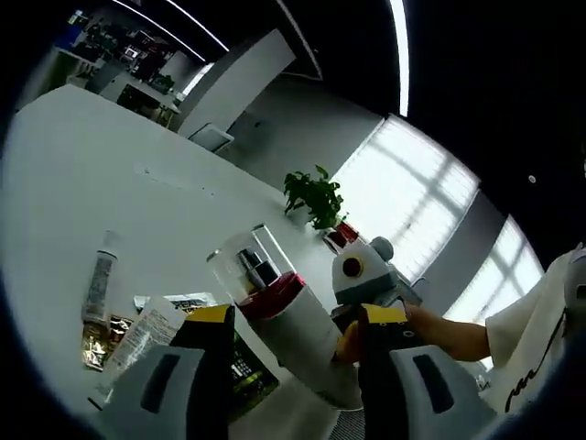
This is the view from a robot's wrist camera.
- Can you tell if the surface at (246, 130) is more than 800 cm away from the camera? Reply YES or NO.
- NO
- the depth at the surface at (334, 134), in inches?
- It's about 104.7 in away.
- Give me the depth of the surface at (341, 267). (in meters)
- Looks like 0.227 m.
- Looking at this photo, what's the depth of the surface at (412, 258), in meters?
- 2.107 m.
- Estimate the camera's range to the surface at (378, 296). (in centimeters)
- The depth is 18.8 cm.
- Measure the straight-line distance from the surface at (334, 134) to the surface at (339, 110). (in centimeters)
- That's roughly 47.6 cm.
